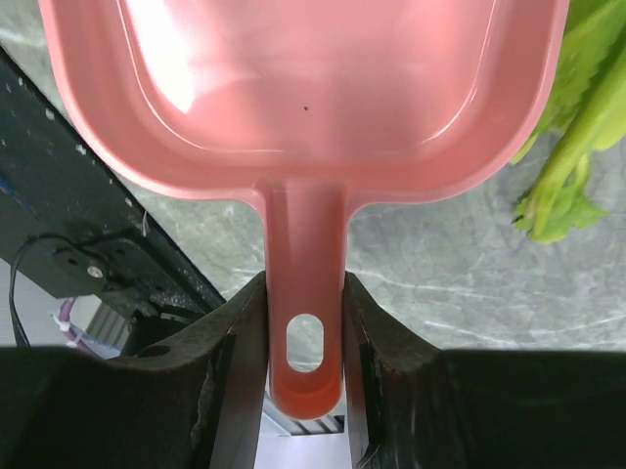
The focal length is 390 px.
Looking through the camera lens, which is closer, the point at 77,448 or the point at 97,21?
the point at 77,448

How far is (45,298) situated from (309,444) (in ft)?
1.185

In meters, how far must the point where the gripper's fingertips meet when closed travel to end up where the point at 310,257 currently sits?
0.028

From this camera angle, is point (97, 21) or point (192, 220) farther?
point (192, 220)

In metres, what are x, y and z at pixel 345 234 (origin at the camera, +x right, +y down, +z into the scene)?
(0.008, 0.001, 0.123)

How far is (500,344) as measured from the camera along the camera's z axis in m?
0.313

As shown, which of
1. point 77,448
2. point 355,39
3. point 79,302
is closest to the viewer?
point 77,448

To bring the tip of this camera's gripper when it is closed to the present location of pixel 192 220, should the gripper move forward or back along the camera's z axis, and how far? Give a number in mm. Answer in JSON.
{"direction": "forward", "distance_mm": 81}

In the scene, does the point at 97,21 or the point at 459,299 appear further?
the point at 459,299

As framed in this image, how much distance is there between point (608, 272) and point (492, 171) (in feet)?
0.612

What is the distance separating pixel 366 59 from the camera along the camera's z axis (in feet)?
0.438

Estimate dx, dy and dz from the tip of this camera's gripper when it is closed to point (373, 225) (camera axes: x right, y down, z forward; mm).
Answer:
(36, -23, 74)

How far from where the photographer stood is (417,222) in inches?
8.64

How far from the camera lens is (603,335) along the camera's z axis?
0.294 m

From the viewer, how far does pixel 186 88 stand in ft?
0.443

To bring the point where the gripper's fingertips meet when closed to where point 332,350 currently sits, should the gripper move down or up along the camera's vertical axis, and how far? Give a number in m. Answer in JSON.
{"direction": "down", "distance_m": 0.022}

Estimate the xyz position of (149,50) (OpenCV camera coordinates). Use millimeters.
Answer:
(-58, -62, 129)

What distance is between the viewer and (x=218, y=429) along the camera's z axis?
65 millimetres

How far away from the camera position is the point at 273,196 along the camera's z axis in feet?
0.388

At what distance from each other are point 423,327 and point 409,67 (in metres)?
0.219

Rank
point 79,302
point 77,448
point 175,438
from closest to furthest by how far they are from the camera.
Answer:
point 77,448 → point 175,438 → point 79,302

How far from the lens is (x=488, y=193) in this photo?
0.660 feet

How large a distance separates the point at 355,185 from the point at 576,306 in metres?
0.236

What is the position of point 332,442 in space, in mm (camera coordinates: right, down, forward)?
(15, 269, 490)

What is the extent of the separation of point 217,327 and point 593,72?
0.141m

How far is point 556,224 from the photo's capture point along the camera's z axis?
0.206 meters

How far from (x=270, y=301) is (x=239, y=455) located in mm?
47
